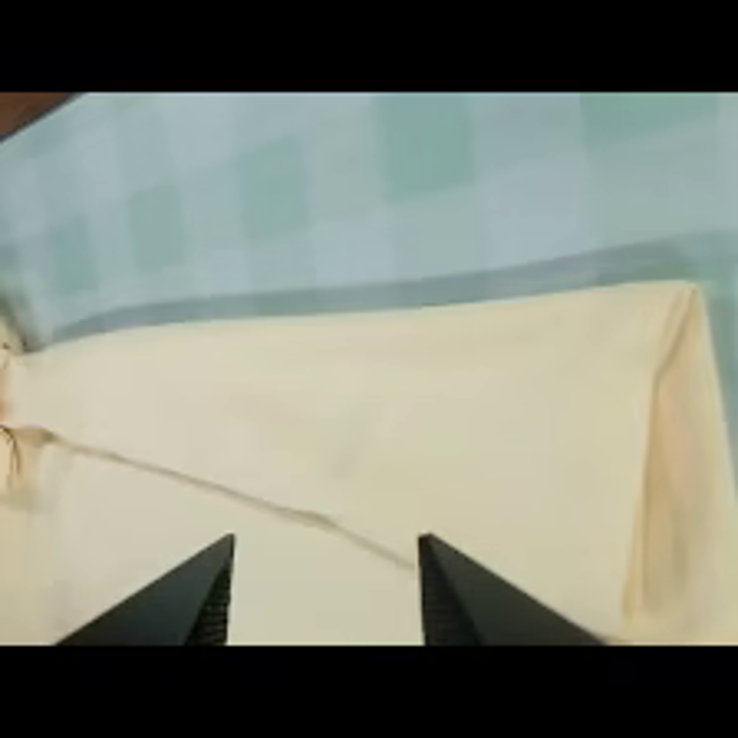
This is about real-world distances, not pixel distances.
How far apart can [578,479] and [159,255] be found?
229 millimetres

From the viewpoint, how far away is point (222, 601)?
0.581 ft

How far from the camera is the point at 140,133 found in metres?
0.372

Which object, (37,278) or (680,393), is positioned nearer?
(680,393)

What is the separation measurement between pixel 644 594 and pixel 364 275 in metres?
0.155

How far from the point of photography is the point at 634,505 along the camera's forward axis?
25.2 cm

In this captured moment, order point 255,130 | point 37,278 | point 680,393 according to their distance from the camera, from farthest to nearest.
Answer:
point 37,278
point 255,130
point 680,393

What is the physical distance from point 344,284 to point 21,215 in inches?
9.76

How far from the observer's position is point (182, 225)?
36.3 cm

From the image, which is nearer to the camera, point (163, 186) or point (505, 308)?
point (505, 308)

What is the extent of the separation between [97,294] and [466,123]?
0.238 metres

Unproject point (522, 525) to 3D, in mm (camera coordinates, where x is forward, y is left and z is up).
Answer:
(280, -75, -43)

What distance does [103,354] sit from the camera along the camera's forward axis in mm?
426

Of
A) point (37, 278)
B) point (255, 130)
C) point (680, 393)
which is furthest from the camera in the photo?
point (37, 278)

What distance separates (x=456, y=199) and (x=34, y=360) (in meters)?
0.305

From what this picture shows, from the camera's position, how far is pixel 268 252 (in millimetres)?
331

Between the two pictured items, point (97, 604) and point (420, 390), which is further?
point (97, 604)

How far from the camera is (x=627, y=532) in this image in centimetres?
25.5

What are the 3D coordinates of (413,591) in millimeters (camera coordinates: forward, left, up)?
(319, -39, -77)

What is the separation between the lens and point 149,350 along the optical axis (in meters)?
0.400

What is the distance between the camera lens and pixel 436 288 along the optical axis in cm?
28.3

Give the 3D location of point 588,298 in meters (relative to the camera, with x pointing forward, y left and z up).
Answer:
(0.248, -0.088, 0.037)
